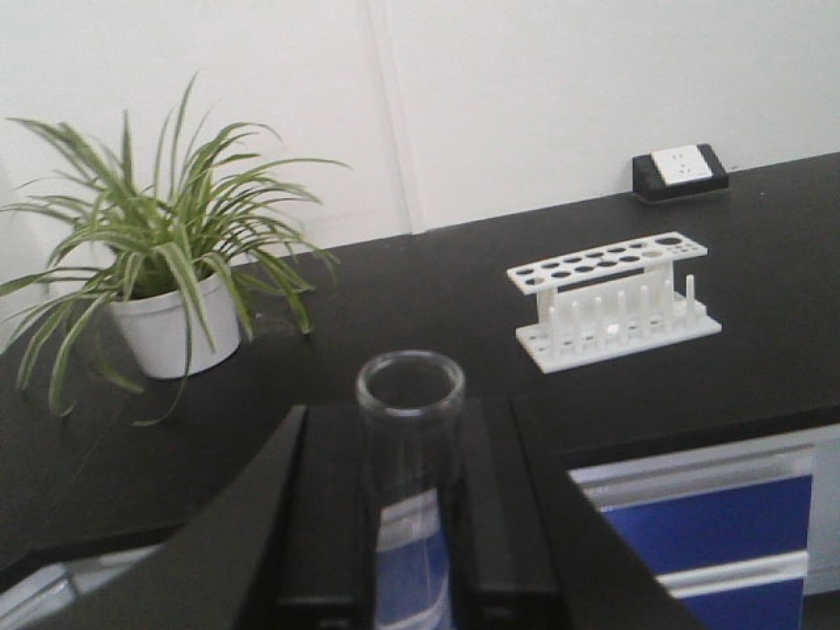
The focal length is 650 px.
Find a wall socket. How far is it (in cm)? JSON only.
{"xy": [680, 164], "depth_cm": 122.9}
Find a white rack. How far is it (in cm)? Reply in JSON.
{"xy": [631, 314], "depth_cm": 77.0}
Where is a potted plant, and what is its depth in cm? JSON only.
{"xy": [173, 235], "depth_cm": 80.3}
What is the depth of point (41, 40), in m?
1.11
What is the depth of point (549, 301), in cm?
76.0
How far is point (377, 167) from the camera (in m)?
1.24
